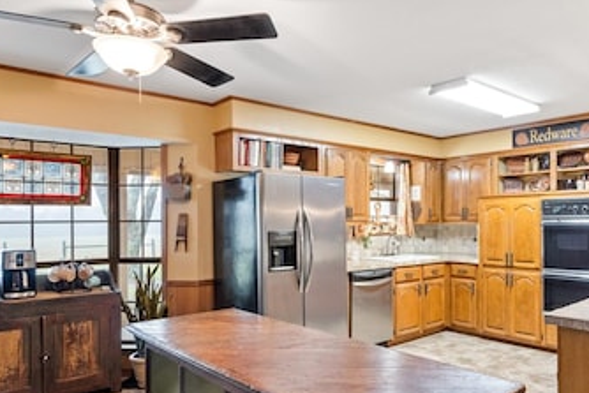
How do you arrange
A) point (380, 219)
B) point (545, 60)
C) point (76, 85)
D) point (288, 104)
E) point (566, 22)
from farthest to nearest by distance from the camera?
point (380, 219), point (288, 104), point (76, 85), point (545, 60), point (566, 22)

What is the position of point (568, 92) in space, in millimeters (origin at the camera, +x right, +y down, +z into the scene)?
(2456, -923, 4001)

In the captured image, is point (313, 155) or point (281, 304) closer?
point (281, 304)

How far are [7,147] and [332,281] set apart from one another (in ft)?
9.94

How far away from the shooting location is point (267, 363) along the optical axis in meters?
1.84

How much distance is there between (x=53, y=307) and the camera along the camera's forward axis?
3.75m

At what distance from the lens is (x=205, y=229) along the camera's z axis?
15.1 ft

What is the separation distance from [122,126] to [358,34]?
2235mm

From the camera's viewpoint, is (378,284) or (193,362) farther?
(378,284)

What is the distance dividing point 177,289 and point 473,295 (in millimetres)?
3339

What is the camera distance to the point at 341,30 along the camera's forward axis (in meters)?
2.88

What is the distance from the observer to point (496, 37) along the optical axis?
2.87 metres

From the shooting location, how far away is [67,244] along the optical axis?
4.51 metres

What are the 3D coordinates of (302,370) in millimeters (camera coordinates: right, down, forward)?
(39, 653, 1740)

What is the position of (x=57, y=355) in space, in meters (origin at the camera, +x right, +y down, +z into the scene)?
(-1.75, 1.21, 3.74)

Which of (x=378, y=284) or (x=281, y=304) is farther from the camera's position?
(x=378, y=284)

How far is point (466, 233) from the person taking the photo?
620cm

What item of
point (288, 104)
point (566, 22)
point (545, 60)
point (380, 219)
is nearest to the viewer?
point (566, 22)

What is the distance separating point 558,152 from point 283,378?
4720 mm

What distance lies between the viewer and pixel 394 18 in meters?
2.68

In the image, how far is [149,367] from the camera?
104 inches

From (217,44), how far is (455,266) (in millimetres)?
3940

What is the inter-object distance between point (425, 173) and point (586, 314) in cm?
408
